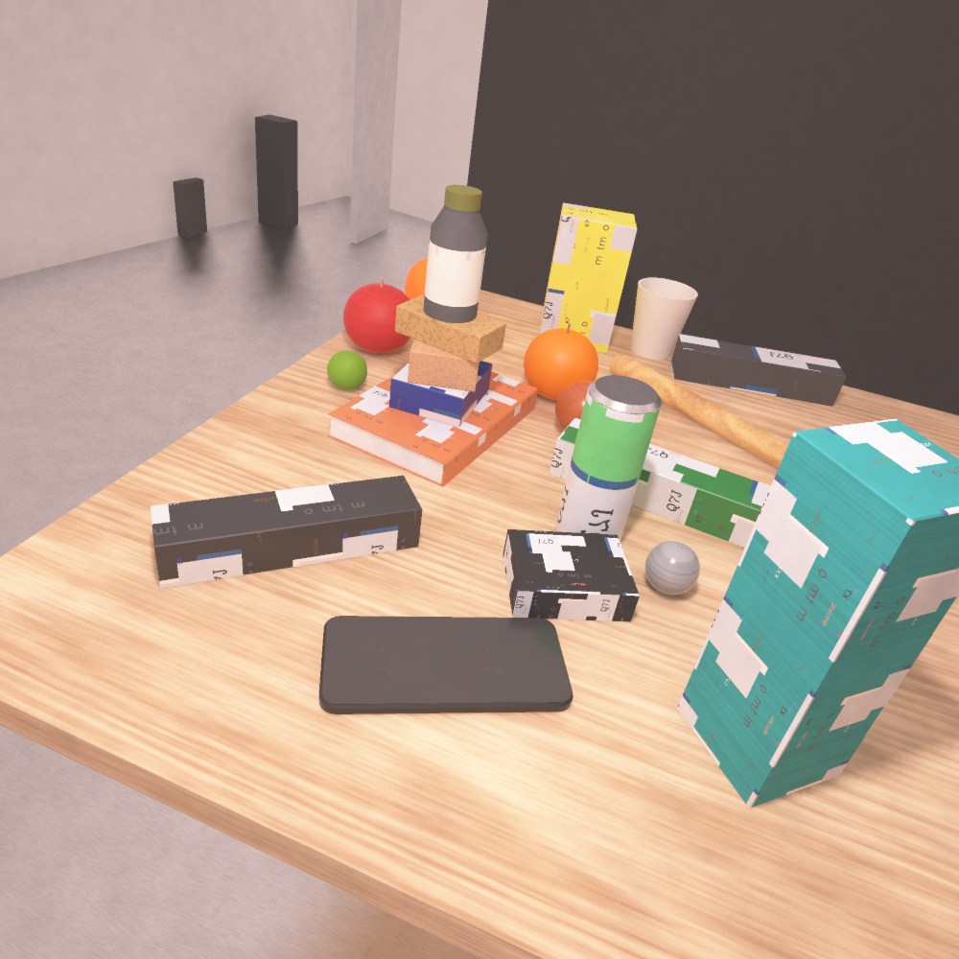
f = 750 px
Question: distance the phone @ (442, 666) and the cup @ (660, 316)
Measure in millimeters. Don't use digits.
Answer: Five hundred sixty-seven millimetres

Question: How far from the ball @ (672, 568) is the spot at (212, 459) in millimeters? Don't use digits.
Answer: Three hundred eighty-two millimetres

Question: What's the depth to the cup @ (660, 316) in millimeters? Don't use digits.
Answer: Eight hundred eighty-three millimetres

